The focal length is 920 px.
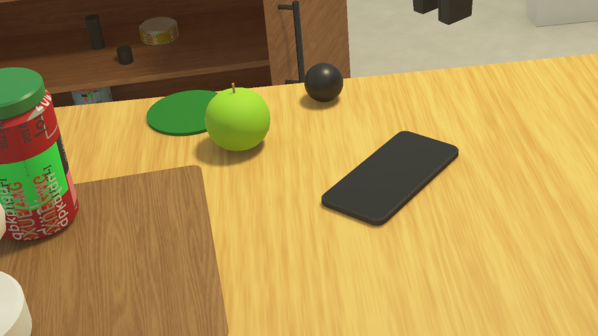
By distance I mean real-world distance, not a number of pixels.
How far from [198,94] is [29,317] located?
383mm

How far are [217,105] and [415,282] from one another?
0.925 ft

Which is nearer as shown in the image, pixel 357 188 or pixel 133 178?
pixel 357 188

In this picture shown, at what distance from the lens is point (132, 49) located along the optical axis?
2037mm

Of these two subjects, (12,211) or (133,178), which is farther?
(133,178)

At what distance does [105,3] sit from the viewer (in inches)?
83.90

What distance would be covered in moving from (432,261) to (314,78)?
11.45 inches

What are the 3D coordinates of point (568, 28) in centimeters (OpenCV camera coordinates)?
(72.4, -37.6, 246.6)

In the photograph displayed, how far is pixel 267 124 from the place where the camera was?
0.914 metres

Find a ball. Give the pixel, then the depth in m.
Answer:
(324,82), 0.976 m

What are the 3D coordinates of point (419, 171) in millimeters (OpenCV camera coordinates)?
(113, 3, 862)

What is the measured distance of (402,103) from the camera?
0.989 metres

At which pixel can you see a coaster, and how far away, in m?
(180,113), 0.999 m

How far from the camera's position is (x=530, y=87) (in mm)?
996

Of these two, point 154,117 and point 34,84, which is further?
point 154,117

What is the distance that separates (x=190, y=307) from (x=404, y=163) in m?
0.260

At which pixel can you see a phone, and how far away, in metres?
[390, 177], 0.858 metres

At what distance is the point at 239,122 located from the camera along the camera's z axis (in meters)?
0.894

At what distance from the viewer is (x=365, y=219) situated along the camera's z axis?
812 millimetres

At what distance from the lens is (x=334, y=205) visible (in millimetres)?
830
